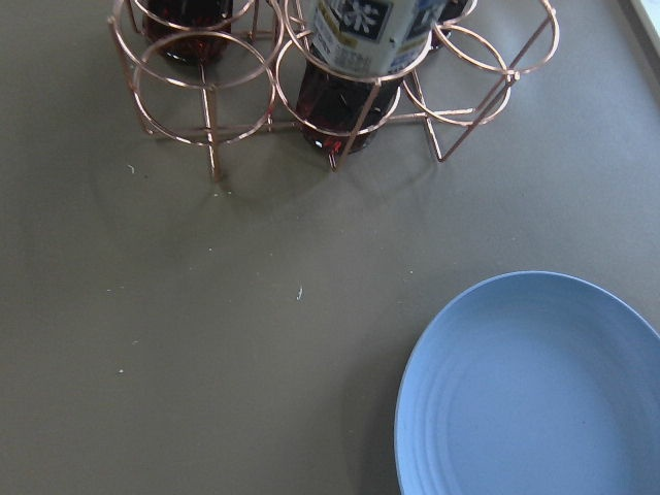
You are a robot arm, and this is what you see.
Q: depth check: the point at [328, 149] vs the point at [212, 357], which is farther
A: point at [328, 149]
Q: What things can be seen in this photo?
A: A copper-coloured wire rack holding dark bottles, and a round blue dish, are on a grey surface.
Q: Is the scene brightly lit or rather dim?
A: Rather dim
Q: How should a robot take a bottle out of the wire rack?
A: It should grip the bottle firmly and lift it straight up so it clears the wire rings.
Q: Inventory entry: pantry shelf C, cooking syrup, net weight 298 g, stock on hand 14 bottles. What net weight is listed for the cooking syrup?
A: The listed net weight is 298 g.
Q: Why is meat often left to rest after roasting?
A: Resting helps the meat keep its juices when it is carved.
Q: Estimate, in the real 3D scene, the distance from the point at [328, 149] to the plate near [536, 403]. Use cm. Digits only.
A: 23
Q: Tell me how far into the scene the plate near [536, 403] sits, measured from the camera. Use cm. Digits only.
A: 33
